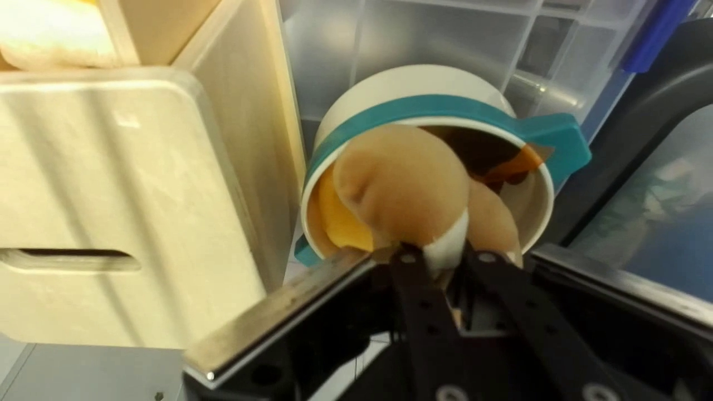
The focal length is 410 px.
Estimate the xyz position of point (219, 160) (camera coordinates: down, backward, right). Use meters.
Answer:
(-0.012, -0.119, -0.040)

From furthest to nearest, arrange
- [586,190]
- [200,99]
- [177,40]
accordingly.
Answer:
[586,190] > [177,40] > [200,99]

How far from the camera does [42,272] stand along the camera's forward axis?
0.166 metres

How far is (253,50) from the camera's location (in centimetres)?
17.3

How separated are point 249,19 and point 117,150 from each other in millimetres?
84

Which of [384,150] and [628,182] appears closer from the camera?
[384,150]

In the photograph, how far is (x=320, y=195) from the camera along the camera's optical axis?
203mm

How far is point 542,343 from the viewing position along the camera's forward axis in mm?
86

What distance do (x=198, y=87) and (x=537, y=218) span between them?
17.0 centimetres

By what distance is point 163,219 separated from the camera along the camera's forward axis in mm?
136

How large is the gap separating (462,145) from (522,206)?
0.050 metres

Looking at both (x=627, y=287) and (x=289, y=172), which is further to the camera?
(x=289, y=172)

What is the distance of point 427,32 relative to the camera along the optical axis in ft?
0.681

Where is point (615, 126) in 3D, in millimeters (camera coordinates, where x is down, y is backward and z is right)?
(-53, -293, 186)

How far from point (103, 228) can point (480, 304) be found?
126mm

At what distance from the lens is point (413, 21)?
8.02 inches

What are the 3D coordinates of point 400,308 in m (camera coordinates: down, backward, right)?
(0.027, -0.102, 0.011)

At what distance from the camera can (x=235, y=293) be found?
0.544 ft

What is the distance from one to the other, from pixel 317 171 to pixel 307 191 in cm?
1.1

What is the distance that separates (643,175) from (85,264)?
1.174 ft

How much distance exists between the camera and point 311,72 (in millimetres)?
223

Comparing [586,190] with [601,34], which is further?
[586,190]

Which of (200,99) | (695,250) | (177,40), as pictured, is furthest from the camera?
(695,250)
